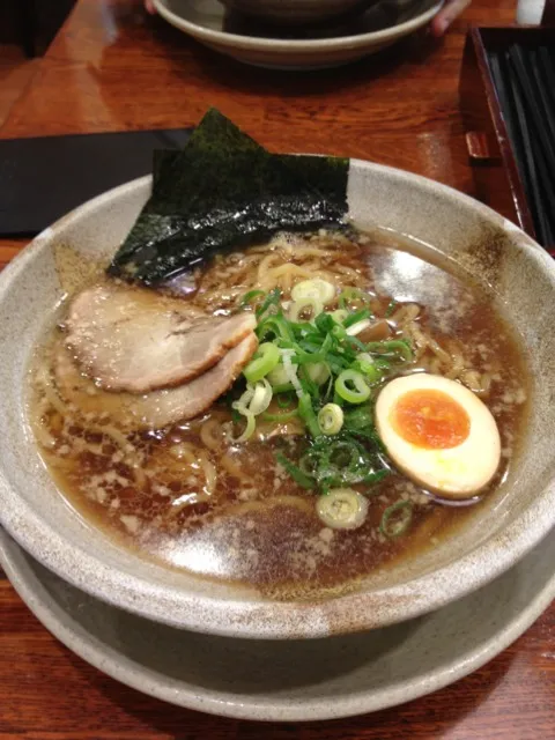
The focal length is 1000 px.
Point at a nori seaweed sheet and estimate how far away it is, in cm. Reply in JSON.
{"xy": [226, 201], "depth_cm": 51.3}
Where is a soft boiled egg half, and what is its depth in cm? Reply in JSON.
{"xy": [438, 434], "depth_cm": 40.0}
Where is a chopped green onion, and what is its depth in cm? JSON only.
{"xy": [342, 509], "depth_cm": 38.8}
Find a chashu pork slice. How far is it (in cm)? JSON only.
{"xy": [154, 400], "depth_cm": 42.4}
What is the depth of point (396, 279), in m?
0.483
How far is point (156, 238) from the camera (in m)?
0.494
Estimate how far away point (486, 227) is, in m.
0.464
